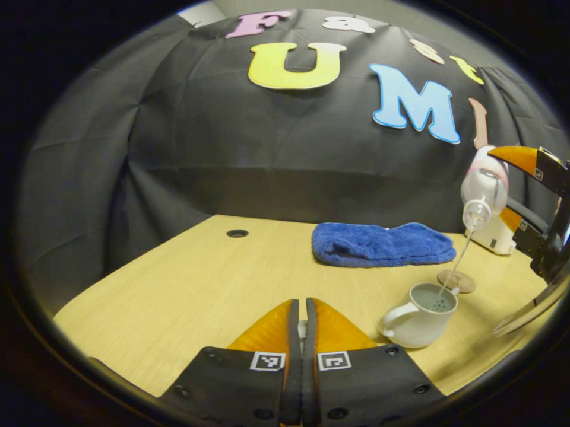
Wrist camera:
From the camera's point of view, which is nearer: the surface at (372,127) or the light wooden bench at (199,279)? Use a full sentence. Comparing the surface at (372,127) with the light wooden bench at (199,279), the nearer to the camera is the light wooden bench at (199,279).
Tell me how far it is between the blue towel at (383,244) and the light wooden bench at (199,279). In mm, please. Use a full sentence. Going straight from the blue towel at (383,244) to the light wooden bench at (199,279) covers 386 millimetres.
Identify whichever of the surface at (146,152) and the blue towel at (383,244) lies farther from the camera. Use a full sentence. Out of the surface at (146,152) and the blue towel at (383,244), the one further from the camera is the surface at (146,152).
